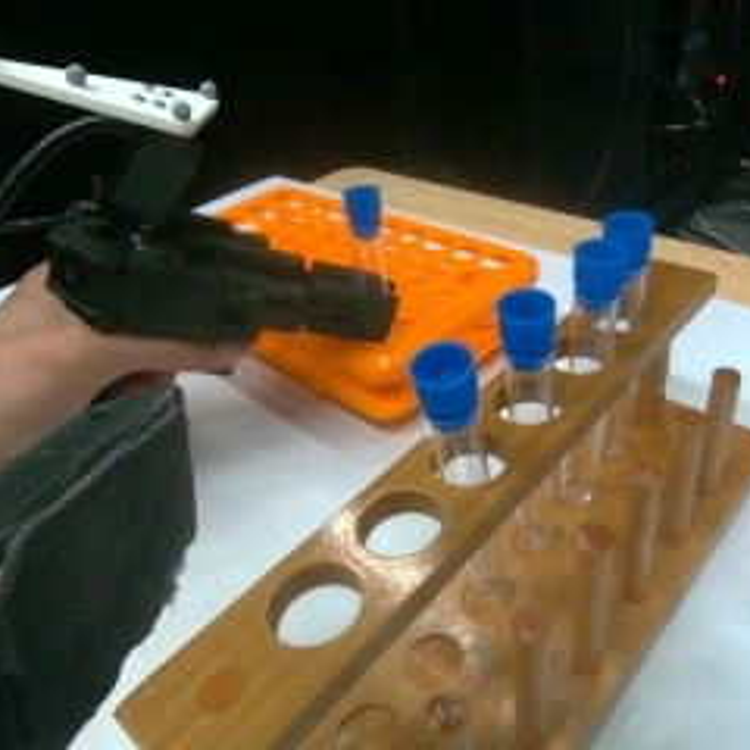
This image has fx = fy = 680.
[request] Distance of the test tube @ (598, 257) from the lens?
A: 8 inches
B: 13 inches
[reply] A
